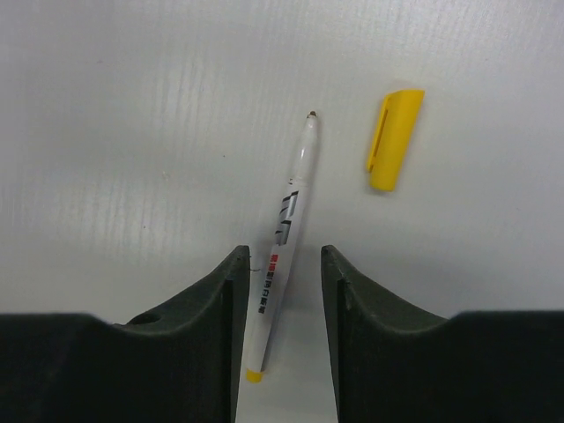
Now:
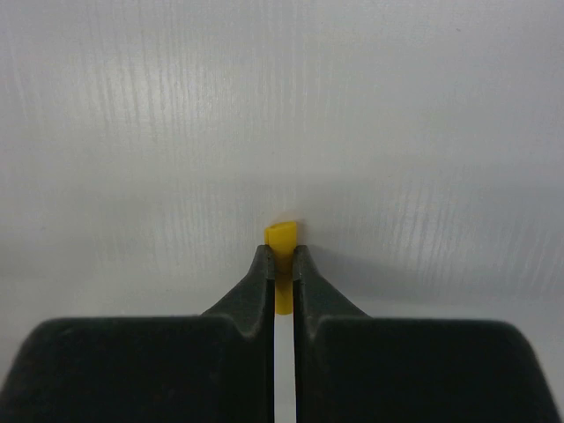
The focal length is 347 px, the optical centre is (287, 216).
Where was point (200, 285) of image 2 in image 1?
[265, 152]
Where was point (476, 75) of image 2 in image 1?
out of view
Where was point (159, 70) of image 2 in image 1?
out of view
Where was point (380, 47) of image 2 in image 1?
out of view
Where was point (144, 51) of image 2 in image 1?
out of view
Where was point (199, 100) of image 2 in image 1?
out of view
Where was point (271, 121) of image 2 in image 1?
out of view
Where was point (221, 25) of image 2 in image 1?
out of view
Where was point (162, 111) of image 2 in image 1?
out of view
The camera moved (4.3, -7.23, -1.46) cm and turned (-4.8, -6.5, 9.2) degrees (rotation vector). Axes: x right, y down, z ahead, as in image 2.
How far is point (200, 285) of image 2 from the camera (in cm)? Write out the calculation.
Same point in image 1: (265, 152)
Lens distortion: small
Corrected for the turn = (265, 152) rotated by (4.8, 6.5, -9.2) degrees = (292, 123)
Parallax in y = 123 - 285 = -162 px
Pixels from centre = 123 - 216 = -93 px
Depth = (focal length * move down - pixels from centre * move ahead) / parallax = (347 * (-7.23) - (-93) * (-1.46)) / (-162) = (-2508.81 - 135.78) / (-162) = -2644.59 / (-162) = 16.3 cm
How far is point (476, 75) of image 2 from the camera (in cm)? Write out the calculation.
Same point in image 1: out of view, so can't triangulate
Depth: about 12.1 cm
